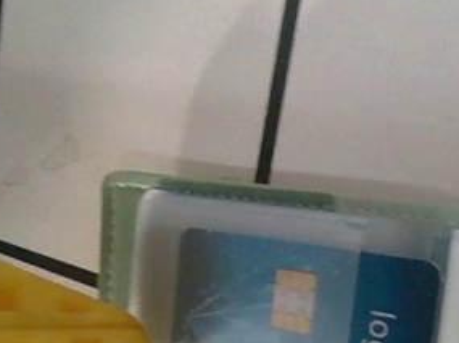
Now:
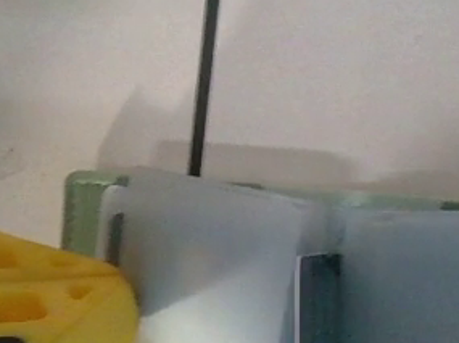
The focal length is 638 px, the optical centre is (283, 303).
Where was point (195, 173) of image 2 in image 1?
[263, 177]
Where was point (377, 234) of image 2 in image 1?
out of view
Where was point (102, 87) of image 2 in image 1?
[166, 71]
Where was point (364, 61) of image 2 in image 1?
out of view
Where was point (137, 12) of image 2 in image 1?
out of view
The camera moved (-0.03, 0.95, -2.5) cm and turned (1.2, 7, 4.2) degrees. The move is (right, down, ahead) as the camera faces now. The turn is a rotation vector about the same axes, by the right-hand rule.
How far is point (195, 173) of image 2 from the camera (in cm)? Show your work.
Match in image 1: (263, 177)
Lens distortion: small
Corrected for the turn = (263, 177) rotated by (-1.2, -7, -4.2) degrees = (176, 194)
Disparity in y = 194 − 173 = 21 px
Pixels from centre = 194 − 303 = -109 px
Depth = (focal length × move down − pixels from centre × move ahead) ÷ disparity = (638 × 0.95 − (-109) × (-2.5)) ÷ 21 = (606.1 − 272.5) ÷ 21 = 333.6 ÷ 21 = 15.9 cm
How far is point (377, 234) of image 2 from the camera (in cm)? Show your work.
Match in image 1: out of view, so can't triangulate
Estimated depth ≈ 12.6 cm
